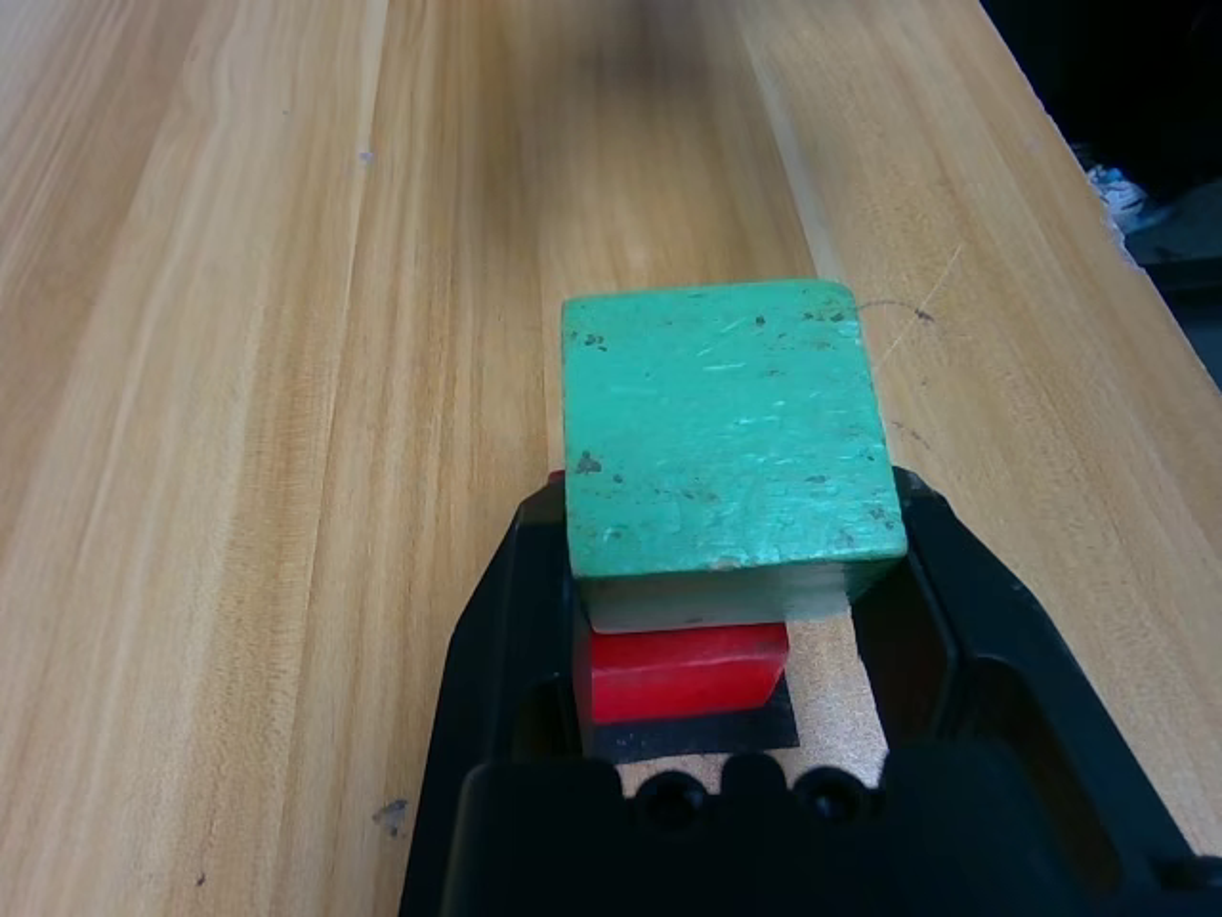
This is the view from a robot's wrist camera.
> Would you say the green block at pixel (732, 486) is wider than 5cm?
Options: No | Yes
No
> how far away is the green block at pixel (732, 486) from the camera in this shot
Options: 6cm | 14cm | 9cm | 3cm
9cm
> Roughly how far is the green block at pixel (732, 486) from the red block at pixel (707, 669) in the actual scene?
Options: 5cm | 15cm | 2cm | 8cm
5cm
